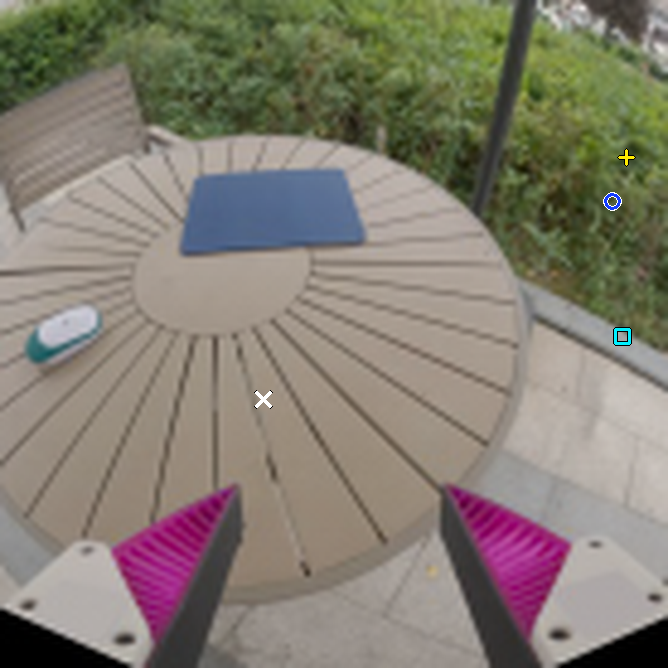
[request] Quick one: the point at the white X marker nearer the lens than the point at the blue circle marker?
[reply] yes
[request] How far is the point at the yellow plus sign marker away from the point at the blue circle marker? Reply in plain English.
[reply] Measured point to point, the point at the yellow plus sign marker and the point at the blue circle marker are 24.2 centimetres apart.
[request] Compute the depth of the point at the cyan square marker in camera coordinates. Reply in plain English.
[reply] From the viewpoint of this photo, the point at the cyan square marker is 152.4 centimetres away.
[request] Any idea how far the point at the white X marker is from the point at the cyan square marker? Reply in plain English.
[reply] The distance of the point at the white X marker from the point at the cyan square marker is about 172.2 centimetres.
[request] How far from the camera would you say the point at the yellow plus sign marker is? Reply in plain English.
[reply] The estimated depth of the point at the yellow plus sign marker from the camera is 138.4 centimetres.
